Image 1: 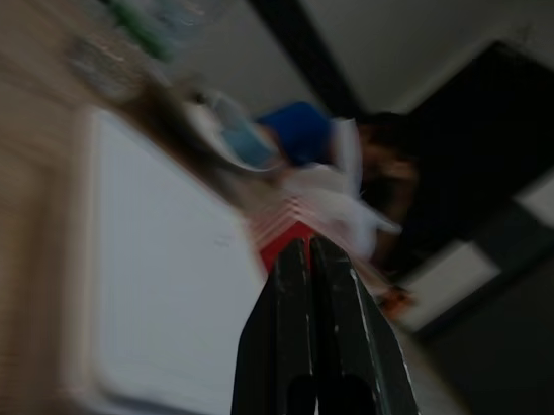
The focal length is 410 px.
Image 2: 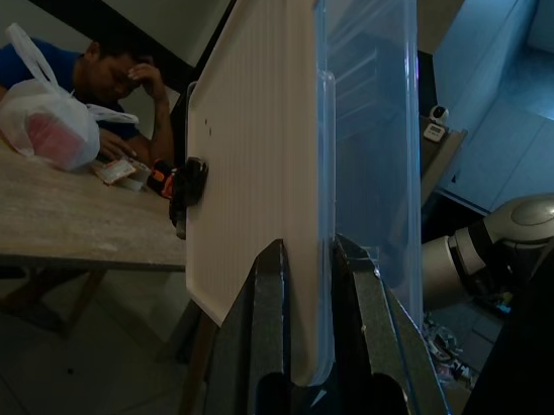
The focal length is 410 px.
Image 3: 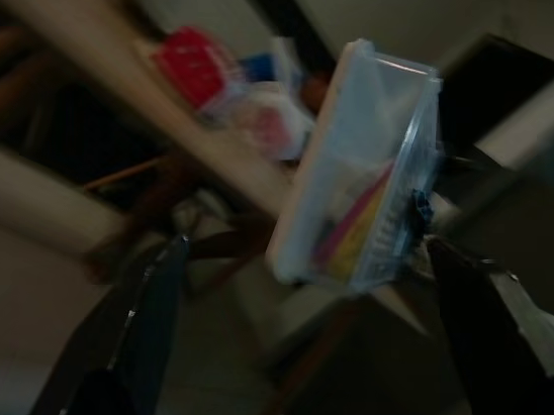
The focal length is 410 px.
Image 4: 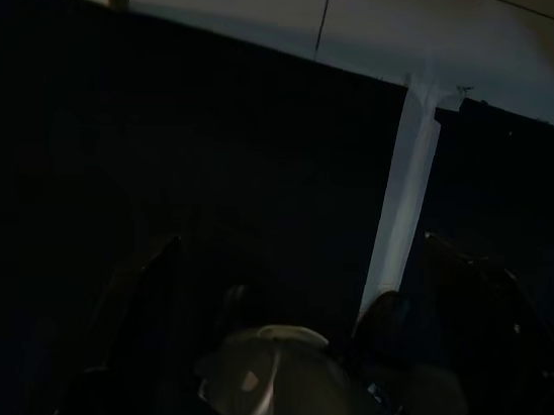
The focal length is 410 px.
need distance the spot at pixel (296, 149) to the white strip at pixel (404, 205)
20.8 centimeters

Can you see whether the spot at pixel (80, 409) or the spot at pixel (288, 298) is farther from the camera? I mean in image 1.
the spot at pixel (80, 409)

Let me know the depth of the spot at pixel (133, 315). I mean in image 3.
7.5 centimeters

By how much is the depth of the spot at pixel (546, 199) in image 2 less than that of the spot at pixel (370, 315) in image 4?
35.2 centimeters

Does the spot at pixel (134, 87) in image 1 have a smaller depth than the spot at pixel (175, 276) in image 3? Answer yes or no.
no

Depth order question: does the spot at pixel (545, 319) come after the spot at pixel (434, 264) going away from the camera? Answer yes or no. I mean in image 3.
no

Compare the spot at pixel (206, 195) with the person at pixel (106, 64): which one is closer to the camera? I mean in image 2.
the spot at pixel (206, 195)

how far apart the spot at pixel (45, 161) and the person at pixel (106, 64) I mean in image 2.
33.6 centimeters

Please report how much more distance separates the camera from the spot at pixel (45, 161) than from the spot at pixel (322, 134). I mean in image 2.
75.7 centimeters

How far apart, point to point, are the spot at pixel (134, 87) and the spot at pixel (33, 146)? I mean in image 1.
19.3 centimeters

